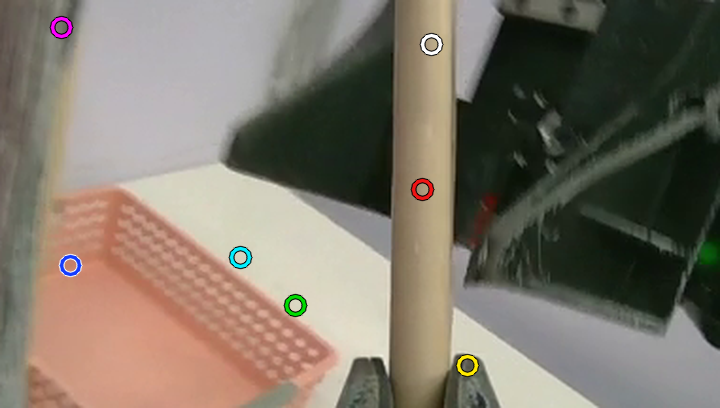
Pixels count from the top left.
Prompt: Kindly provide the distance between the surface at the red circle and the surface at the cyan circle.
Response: around 31.5 in

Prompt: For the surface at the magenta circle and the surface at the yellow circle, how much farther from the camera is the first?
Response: around 5.3 in

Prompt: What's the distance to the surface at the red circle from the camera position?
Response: around 5.3 in

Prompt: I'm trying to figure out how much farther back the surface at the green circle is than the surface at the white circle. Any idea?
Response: around 28.8 in

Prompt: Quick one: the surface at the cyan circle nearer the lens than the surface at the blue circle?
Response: no

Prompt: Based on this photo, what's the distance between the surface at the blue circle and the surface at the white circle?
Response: around 28.4 in

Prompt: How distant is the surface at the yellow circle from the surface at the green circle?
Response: around 29.4 in

